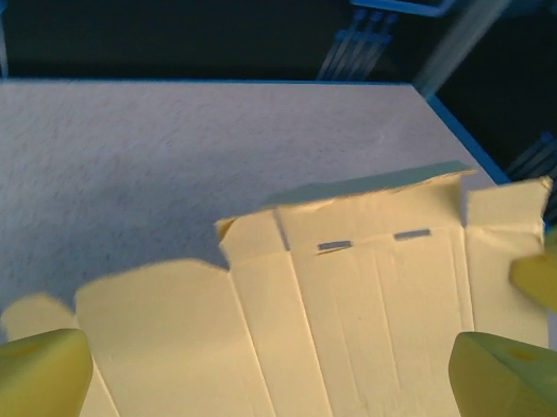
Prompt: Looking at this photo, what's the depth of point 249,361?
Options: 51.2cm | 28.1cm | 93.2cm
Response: 28.1cm

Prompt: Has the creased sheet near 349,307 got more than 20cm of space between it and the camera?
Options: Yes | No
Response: Yes

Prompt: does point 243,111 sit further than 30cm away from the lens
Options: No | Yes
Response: Yes

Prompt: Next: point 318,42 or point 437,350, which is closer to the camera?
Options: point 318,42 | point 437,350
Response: point 437,350

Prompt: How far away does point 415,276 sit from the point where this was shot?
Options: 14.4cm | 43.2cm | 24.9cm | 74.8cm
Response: 24.9cm

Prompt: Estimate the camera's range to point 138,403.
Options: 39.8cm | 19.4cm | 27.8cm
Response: 27.8cm

